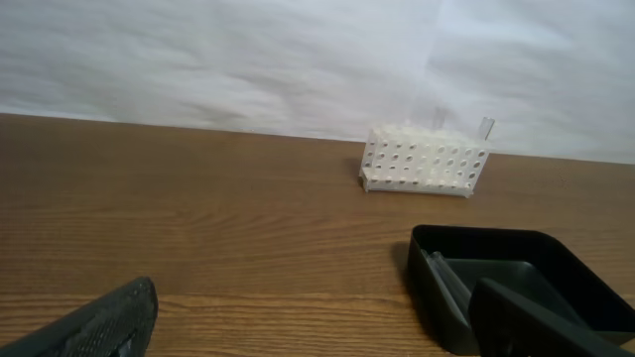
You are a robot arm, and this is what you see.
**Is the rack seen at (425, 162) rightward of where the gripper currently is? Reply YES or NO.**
YES.

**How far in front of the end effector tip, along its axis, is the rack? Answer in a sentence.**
Ignoring sideways offset, the rack is ahead of the fingertips along the gripper's axis by 14.8 in.

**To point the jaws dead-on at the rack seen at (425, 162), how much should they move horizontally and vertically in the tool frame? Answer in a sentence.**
To center the rack seen at (425, 162) on the tool axis, the gripper moves 6.3 in right and 4.5 in down.

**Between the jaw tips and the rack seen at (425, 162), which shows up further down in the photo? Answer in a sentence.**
The jaw tips are further down in the photo.

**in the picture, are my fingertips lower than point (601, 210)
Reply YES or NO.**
YES.

